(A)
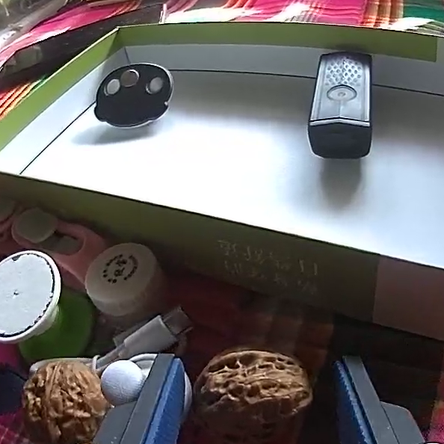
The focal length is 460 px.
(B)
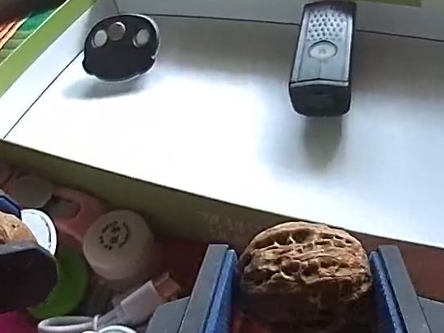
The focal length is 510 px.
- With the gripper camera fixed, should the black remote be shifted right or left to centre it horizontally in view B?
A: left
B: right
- A: left
